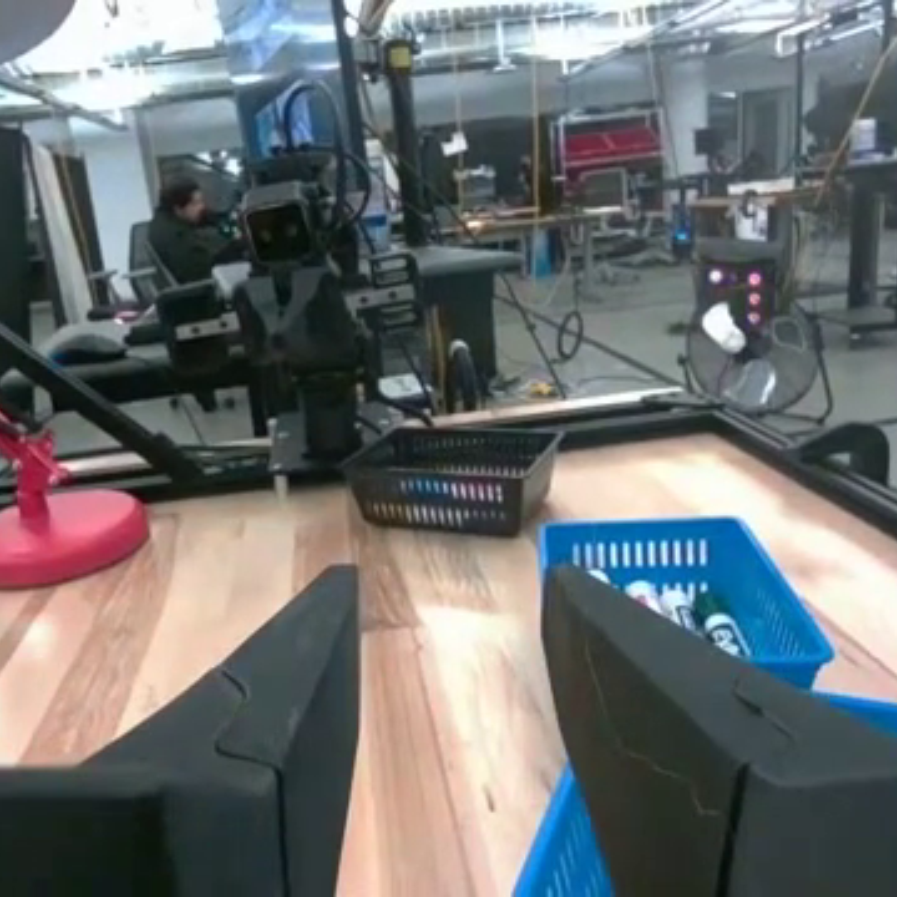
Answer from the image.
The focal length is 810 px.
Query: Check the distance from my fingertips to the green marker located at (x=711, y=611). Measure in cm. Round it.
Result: 38 centimetres.
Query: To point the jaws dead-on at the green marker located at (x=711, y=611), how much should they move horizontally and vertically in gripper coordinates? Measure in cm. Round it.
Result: Right by 17 centimetres, down by 18 centimetres.
